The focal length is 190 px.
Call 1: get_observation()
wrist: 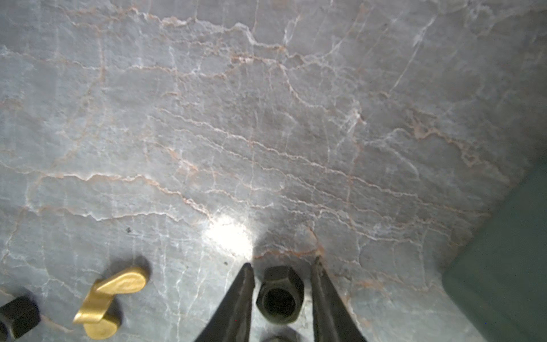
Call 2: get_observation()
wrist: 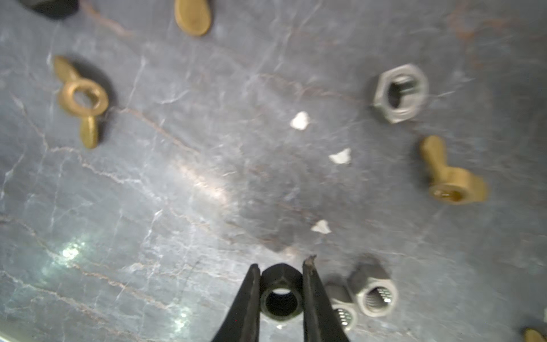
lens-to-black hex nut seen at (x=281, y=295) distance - 9 cm
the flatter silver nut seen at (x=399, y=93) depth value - 10 cm
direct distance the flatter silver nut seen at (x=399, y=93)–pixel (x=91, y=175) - 17 cm
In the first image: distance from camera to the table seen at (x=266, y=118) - 9 cm
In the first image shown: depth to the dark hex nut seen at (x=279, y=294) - 9 cm
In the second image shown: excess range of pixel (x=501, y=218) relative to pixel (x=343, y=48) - 2 cm
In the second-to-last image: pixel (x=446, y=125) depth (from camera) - 8 cm
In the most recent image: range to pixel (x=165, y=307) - 12 cm
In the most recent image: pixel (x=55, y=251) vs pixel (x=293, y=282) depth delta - 2 cm
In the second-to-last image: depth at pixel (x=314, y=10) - 8 cm
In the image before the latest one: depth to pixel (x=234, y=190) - 10 cm
